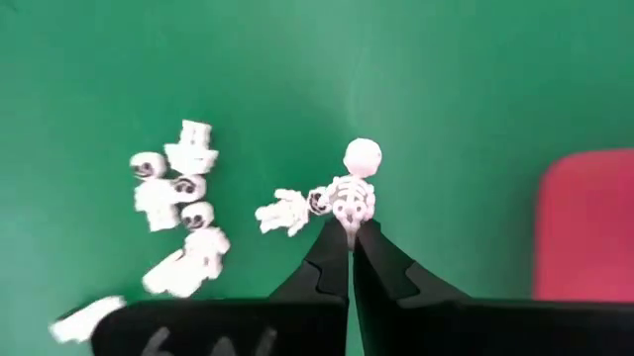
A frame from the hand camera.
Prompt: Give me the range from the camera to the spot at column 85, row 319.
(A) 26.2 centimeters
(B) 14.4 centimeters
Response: (B) 14.4 centimeters

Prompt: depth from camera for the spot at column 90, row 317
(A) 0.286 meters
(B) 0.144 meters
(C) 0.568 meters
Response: (B) 0.144 meters

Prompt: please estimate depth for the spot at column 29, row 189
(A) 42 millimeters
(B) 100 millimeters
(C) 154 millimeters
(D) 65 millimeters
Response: (C) 154 millimeters

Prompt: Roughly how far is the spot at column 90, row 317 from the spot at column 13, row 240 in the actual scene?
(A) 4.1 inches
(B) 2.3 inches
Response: (B) 2.3 inches

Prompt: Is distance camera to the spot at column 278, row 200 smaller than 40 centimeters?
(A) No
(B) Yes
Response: (B) Yes

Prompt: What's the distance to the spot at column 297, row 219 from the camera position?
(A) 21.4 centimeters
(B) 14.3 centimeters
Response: (B) 14.3 centimeters

